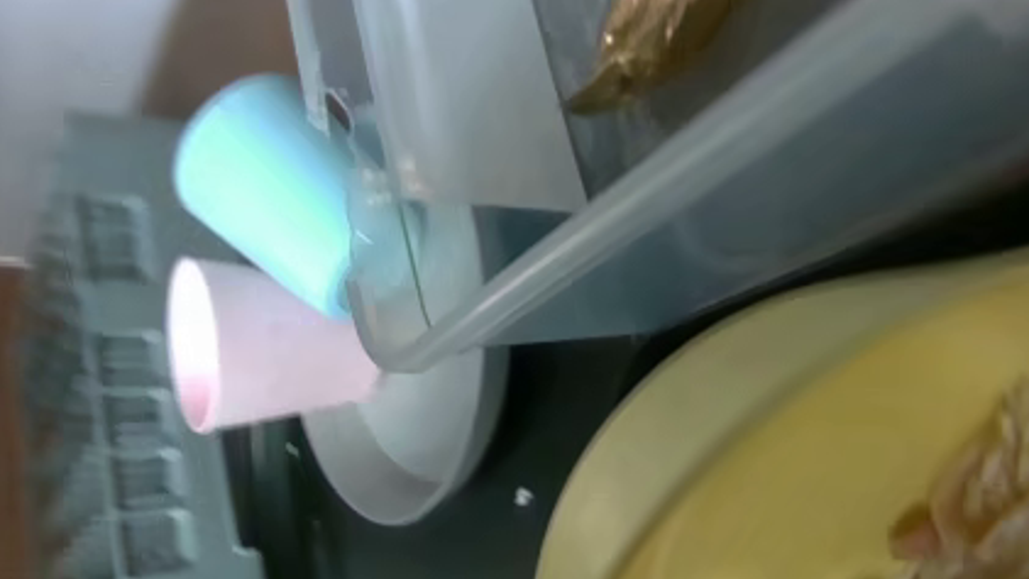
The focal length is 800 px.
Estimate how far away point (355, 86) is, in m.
0.200
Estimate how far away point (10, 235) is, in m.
0.967
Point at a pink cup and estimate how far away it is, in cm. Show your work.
Position in the image: (270, 362)
Edge pixels: (256, 270), (284, 416)
Size in the image = √((284 - 256)² + (416 - 270)²) = 149 px
Actual size ≈ 6.5 cm
Depth = focal length × actual size / size in the image = 800 × 6.5 / 149 = 34.9 cm
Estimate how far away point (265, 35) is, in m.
0.508
